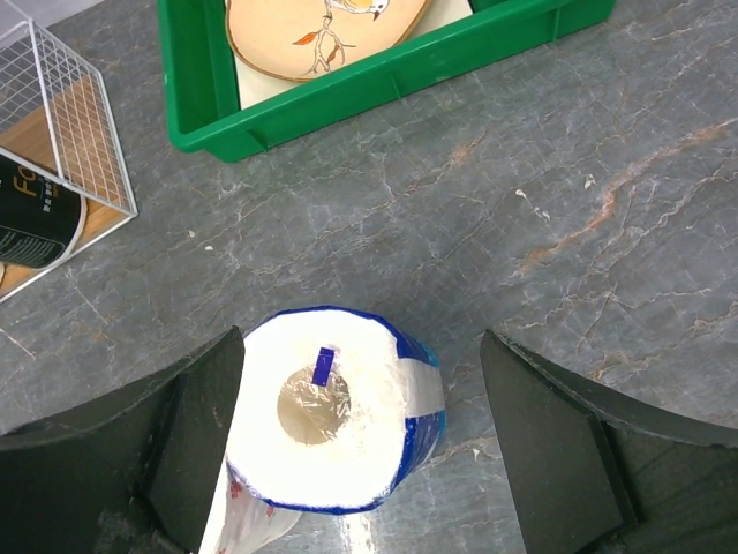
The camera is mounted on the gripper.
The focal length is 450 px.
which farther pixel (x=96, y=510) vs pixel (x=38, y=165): pixel (x=38, y=165)
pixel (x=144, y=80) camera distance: 47.7 centimeters
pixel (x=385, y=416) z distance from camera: 21.5 centimeters
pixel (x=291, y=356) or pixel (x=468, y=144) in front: pixel (x=291, y=356)
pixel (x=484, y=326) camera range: 31.8 centimeters
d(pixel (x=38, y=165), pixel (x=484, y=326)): 39.4 centimeters
